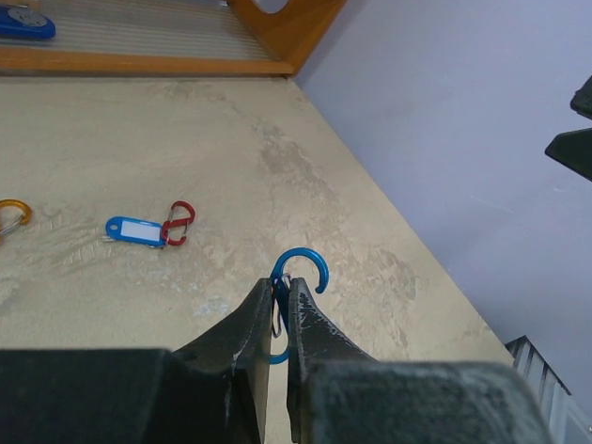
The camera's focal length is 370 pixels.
(1) how far is it pixel (428, 120) to pixel (91, 150)
Report lengths in cm. Round it. Digits only.
Solution: 43
(2) Pixel (118, 298) — depth in cm? Round it. Digits only.
Solution: 27
(3) From the camera's point of view, which is nearer: pixel (488, 229) or pixel (91, 150)?
Solution: pixel (91, 150)
(4) If you measured straight from pixel (118, 298) to pixel (290, 241) with a ruler, what would you get in cm? Round it. Digits only.
Solution: 18
